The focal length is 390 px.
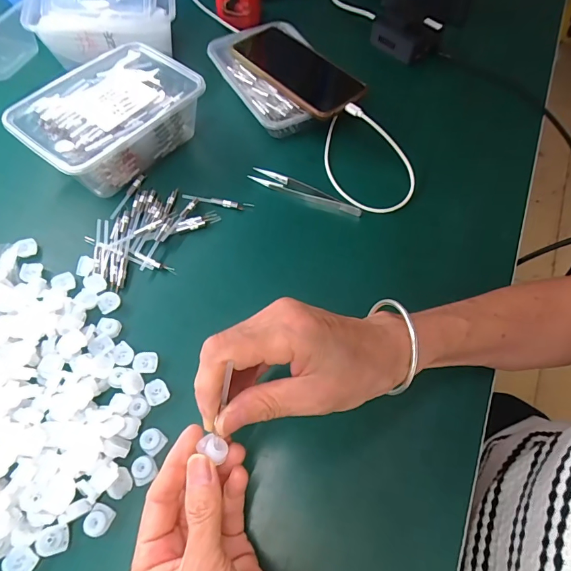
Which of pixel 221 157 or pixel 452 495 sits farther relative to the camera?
pixel 221 157

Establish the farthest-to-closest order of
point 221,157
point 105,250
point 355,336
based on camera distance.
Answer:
point 221,157
point 105,250
point 355,336

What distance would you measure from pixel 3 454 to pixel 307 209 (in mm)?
324

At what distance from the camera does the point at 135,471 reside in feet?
0.936

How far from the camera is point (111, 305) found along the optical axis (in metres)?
0.347

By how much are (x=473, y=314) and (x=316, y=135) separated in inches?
11.04

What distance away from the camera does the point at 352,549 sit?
275 millimetres

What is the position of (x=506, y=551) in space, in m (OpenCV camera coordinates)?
(0.155, 0.186, 0.272)

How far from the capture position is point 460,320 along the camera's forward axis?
0.870ft

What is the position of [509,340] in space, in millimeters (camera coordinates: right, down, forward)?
(163, 40, 279)

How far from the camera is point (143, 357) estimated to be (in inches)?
12.77

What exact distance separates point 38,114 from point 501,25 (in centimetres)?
112.6

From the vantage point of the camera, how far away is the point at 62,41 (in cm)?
46.5

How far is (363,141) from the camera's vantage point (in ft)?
1.448

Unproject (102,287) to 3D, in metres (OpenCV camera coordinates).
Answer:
(-0.163, 0.002, 0.353)

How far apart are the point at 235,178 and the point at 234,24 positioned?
284 mm

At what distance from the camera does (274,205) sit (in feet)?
1.349

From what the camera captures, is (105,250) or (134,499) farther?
(105,250)

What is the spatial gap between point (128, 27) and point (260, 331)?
459mm

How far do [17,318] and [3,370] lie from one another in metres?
0.045

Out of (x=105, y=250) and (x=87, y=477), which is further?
(x=105, y=250)

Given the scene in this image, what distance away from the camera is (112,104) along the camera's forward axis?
392 mm

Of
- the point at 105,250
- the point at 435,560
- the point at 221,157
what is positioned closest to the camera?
the point at 435,560
